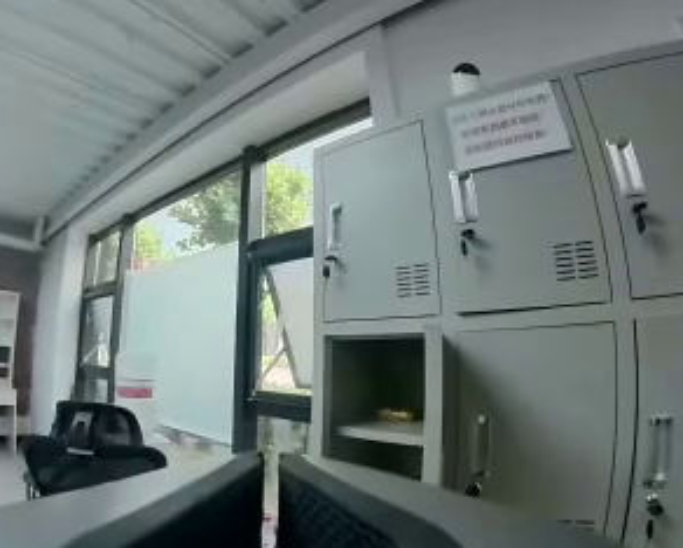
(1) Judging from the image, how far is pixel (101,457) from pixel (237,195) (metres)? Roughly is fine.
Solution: 1.8 metres.
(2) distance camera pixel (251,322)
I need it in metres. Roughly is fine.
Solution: 1.9 metres.
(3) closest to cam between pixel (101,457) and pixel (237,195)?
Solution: Pixel (101,457).
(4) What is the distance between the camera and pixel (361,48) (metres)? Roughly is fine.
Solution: 1.5 metres.
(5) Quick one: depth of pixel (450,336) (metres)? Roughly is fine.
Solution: 0.7 metres.
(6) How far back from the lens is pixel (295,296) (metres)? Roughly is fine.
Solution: 1.9 metres.
